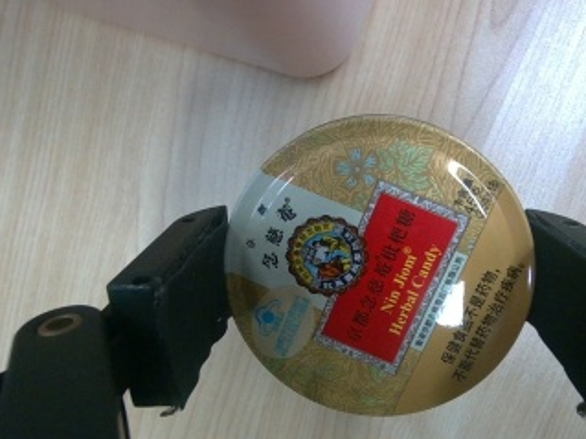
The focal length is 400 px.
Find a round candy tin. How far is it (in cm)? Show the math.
Location: (381, 247)
Edge pixels: (226, 265), (531, 265)
Span in the image = 531 - 226 = 305 px
Real span ~ 6.7 cm
Depth = focal length * real span / span in the image = 400 * 6.7 / 305 = 8.8 cm
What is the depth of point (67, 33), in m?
0.184
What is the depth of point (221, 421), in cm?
20.4
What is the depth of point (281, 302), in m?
0.090
